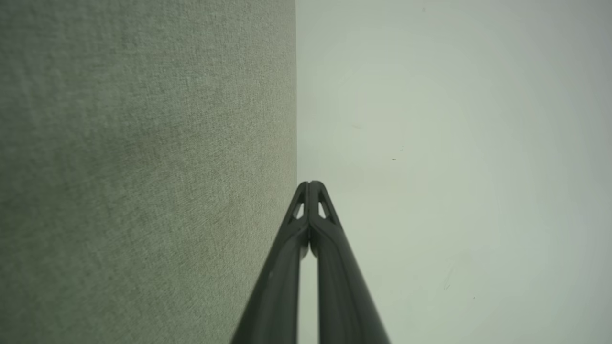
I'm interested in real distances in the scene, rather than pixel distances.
1. How far does the spot at pixel (498, 184) sit from the spot at pixel (502, 140)?
8.5 centimeters.
2. How far does the spot at pixel (516, 77) sit from the spot at pixel (510, 122)?
7.5 centimeters.
3. How far does the spot at pixel (451, 105) sit from the spot at pixel (516, 89)?
10.5 centimeters.
4. Given 70 centimeters, is the spot at pixel (516, 77) nearer the camera than that? Reply YES or NO.
YES.
5. Depth of the spot at pixel (451, 105) from the viewer?
40.7 centimeters.
6. Is it more than 30 centimeters from the camera to the spot at pixel (502, 140)? Reply YES or NO.
YES.
